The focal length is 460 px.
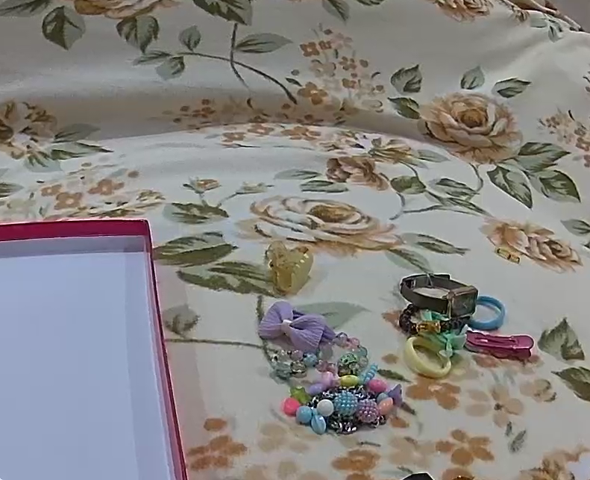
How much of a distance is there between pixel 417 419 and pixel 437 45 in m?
0.65

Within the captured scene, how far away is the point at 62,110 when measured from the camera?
539mm

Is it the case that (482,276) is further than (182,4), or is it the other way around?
(182,4)

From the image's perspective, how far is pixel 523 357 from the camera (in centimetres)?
32.6

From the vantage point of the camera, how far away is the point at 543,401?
282 mm

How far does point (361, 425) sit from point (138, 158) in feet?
1.39

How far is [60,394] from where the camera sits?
227 mm

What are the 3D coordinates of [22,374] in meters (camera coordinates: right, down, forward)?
(-0.164, 0.076, 0.233)

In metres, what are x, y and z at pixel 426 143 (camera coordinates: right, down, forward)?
(0.211, -0.159, 0.708)

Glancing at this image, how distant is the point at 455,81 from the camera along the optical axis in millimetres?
724

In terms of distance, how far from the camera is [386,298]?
0.37 m

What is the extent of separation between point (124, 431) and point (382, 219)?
1.162 feet

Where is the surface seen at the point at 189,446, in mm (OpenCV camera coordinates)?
(-53, 106, 216)

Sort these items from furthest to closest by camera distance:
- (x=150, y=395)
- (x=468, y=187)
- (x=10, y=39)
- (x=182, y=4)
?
1. (x=468, y=187)
2. (x=182, y=4)
3. (x=10, y=39)
4. (x=150, y=395)

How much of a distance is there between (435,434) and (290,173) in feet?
1.24

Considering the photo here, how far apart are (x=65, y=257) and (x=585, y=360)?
0.46 metres

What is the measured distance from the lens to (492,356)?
32.6 centimetres

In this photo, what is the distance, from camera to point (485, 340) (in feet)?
1.09

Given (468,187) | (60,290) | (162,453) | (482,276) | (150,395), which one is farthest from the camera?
(468,187)

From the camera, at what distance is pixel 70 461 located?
0.19 metres

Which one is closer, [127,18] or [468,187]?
[127,18]

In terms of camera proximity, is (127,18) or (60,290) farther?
(127,18)

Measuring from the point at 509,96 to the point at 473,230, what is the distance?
361 millimetres
